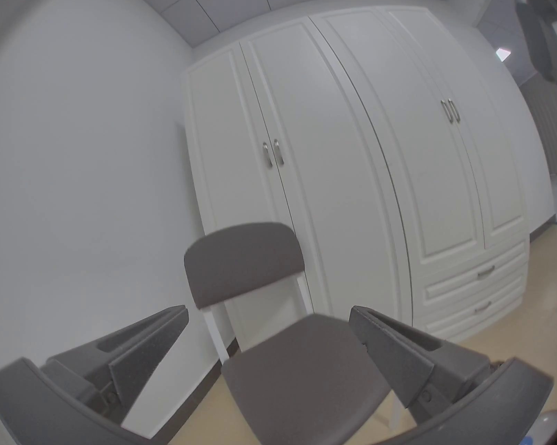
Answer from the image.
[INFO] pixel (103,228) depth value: 0.476 meters.
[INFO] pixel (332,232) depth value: 0.644 meters.
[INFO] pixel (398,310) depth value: 0.598 meters.
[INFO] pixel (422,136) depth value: 0.542 meters.
